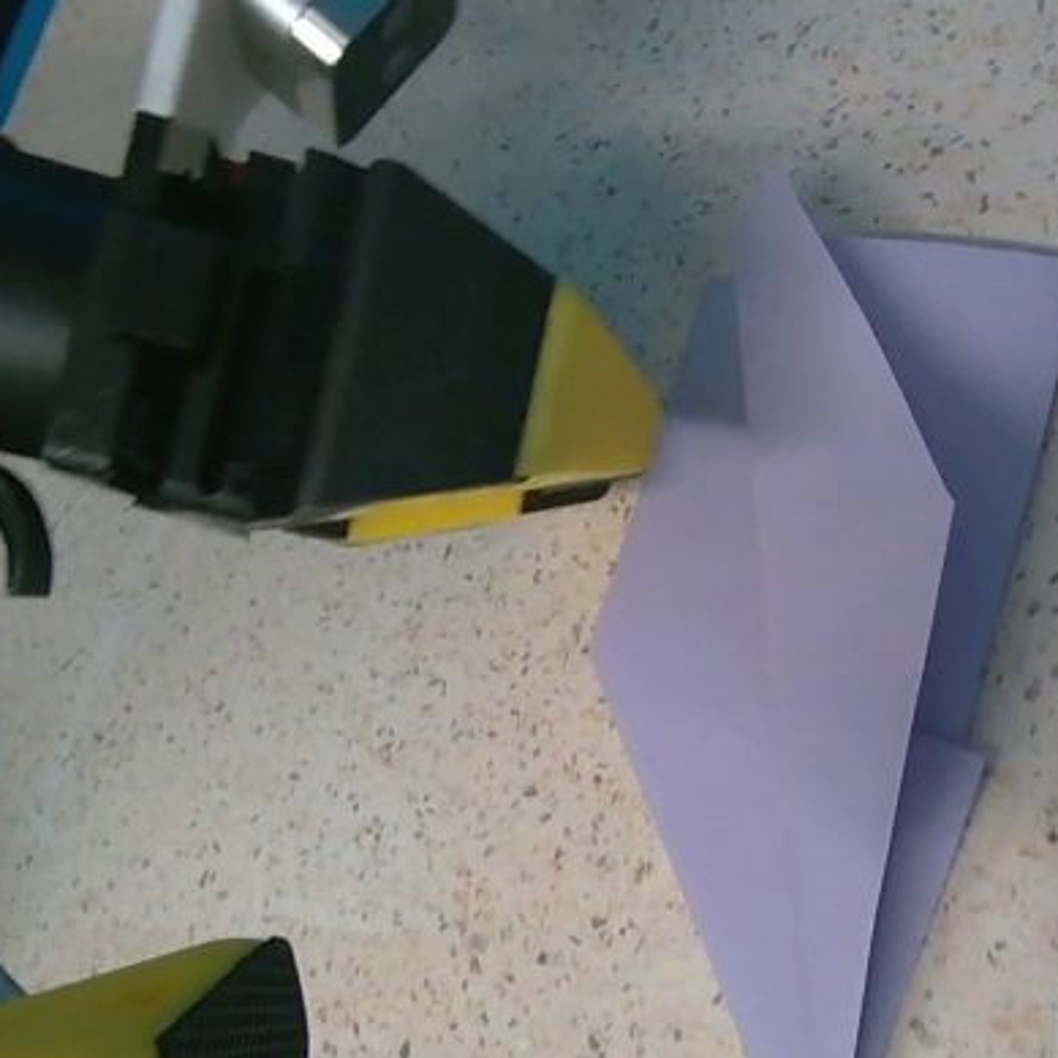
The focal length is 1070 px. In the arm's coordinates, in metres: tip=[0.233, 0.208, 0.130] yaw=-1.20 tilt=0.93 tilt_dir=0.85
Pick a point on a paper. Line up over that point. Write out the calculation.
Paper: pixel (806, 594)
Where the gripper would land: (1043, 977)
Gap right in the picture ≈ -0.040 m
Gap up in the picture ≈ 0.080 m
Picture right, in the arm's axes = (cos(yaw), sin(yaw)) = (cos(-1.20), sin(-1.20)) = (0.362, -0.932)
Picture up, in the arm's axes = (-sin(yaw), cos(yaw)) = (0.932, 0.362)
Move = gap right × picture right + gap up × picture up = -0.040 × (0.362, -0.932) + 0.080 × (0.932, 0.362) = (0.060, 0.066) m
Goal = tip + move = (0.233, 0.208) + (0.060, 0.066) = (0.293, 0.274) m
Length of the move = √(0.060² + 0.066²) = 0.089 m
Lined up before the move (within 0.02 m)? 0.089 ≥ 0.02, so no
